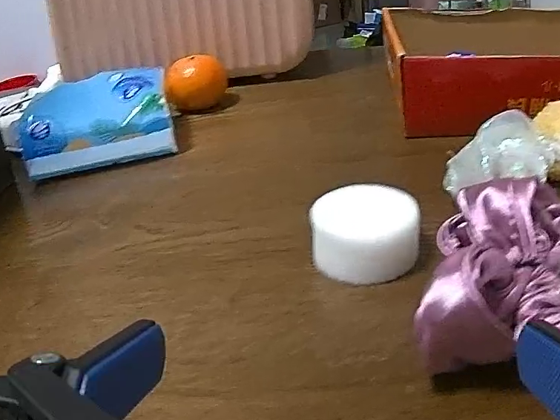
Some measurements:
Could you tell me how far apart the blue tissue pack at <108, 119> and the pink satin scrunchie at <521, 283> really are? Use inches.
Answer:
13.8 in or so.
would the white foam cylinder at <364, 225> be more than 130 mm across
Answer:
no
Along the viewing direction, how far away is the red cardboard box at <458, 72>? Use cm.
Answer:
About 43.6 cm.
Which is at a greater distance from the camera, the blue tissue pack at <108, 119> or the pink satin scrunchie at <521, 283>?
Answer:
The blue tissue pack.
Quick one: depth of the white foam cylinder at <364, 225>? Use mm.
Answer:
296 mm or so.
